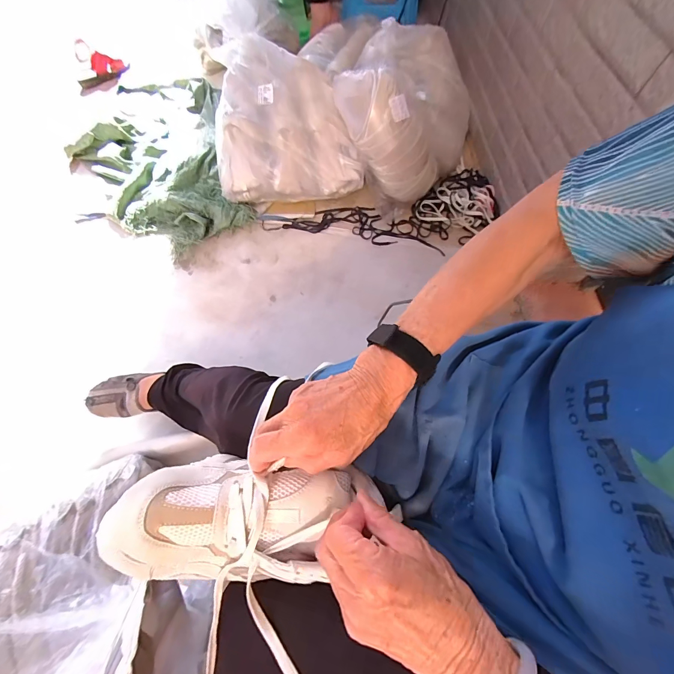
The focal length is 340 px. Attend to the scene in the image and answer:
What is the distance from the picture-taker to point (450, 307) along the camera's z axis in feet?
0.910

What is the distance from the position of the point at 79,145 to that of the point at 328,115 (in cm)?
88.7

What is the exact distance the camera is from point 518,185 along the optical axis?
927 millimetres

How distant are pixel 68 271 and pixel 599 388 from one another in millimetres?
1236

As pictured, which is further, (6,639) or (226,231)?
(226,231)

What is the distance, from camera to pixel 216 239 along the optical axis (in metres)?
0.974

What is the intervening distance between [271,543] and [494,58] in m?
1.279

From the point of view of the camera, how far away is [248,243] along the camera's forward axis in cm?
95.8

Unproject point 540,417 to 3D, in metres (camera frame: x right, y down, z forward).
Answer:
(0.185, 0.073, 0.305)

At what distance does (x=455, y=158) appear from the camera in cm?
105.0

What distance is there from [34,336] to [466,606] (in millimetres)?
1106

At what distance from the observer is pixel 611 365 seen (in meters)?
0.231

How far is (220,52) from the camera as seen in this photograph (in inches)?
50.86

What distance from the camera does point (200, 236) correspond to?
928 millimetres

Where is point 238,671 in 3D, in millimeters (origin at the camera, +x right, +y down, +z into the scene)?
(-91, 309, 311)

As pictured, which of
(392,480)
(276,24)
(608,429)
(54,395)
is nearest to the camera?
(608,429)

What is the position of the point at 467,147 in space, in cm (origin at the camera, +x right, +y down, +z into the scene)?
(43.3, -63.2, 112.4)

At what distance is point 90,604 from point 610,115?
111.3 centimetres

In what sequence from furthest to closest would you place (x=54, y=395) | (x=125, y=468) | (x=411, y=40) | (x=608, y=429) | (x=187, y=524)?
(x=411, y=40) → (x=54, y=395) → (x=125, y=468) → (x=187, y=524) → (x=608, y=429)

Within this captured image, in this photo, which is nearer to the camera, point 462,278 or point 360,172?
point 462,278

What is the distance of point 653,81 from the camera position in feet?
1.673

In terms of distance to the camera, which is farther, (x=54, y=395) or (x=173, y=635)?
(x=54, y=395)

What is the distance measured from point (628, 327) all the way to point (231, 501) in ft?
1.062
